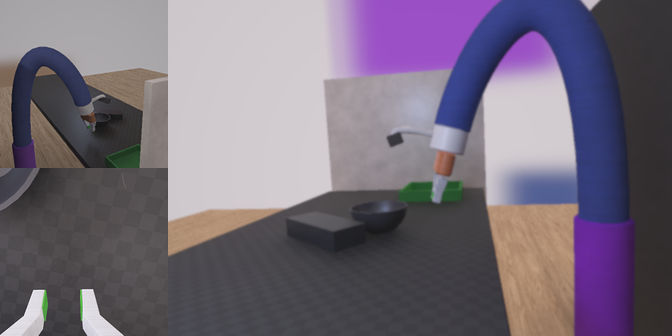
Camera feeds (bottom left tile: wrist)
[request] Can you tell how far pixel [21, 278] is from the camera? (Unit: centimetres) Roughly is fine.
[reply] Depth: 16 centimetres.
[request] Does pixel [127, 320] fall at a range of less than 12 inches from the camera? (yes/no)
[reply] yes
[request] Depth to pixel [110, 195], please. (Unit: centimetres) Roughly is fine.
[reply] Its depth is about 15 centimetres.
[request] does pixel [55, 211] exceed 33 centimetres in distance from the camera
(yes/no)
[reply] no
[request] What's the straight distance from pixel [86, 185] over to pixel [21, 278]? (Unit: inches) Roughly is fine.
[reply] ~4 inches
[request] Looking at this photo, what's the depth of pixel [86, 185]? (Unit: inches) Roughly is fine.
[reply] 6 inches.
